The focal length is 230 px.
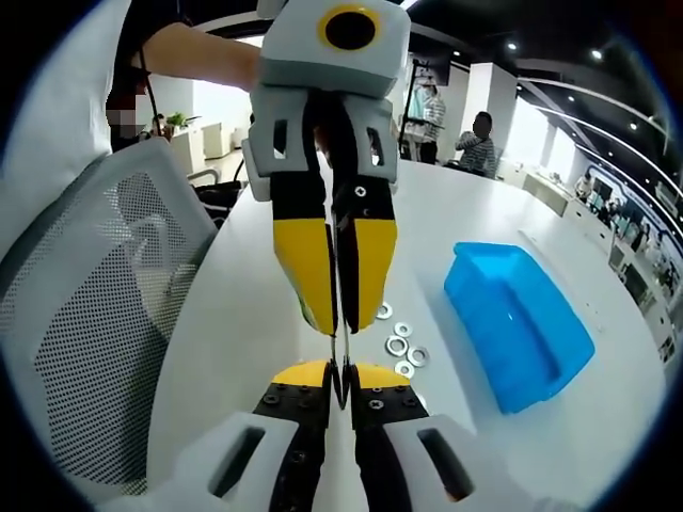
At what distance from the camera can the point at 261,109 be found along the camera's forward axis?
0.289 feet

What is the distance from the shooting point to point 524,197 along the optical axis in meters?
0.675

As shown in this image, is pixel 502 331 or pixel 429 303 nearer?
pixel 502 331

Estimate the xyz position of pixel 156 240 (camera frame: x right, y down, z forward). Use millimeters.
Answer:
(-204, -23, 184)

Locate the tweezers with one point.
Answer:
[337,357]

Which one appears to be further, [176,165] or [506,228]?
[506,228]

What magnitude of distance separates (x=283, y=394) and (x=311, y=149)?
0.340 feet

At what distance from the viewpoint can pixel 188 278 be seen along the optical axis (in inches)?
8.36

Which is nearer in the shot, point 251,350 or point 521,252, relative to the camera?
point 251,350

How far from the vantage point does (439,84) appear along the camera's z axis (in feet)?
4.089

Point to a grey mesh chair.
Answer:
(96,320)

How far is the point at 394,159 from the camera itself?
0.349ft

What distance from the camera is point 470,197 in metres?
0.496

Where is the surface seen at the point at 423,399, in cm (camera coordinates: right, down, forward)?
(5.7, 9.8, 13.1)

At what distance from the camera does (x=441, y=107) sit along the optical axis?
173.7 centimetres

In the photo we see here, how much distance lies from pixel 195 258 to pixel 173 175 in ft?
0.357

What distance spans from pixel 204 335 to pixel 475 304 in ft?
0.758

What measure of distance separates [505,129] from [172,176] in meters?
4.766

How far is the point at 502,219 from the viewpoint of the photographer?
42.1 cm

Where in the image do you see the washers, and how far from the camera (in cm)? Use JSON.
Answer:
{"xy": [397, 346], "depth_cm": 16.7}
